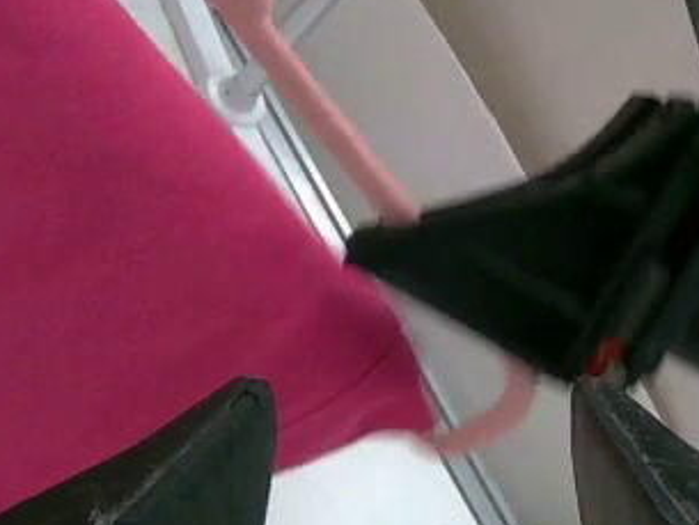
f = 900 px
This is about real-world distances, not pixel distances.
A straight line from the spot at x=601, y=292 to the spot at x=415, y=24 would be 59.1 centimeters long.
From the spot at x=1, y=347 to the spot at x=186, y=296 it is 7.6 centimeters.
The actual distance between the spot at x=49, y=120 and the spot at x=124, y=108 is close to 2.6 centimeters.
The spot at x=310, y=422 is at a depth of 33.6 centimeters.
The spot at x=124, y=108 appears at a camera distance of 32.2 centimeters.
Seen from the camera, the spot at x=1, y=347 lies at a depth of 35.4 centimeters.
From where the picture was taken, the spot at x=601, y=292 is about 29.0 centimeters away.
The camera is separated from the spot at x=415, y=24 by 83.3 centimeters.
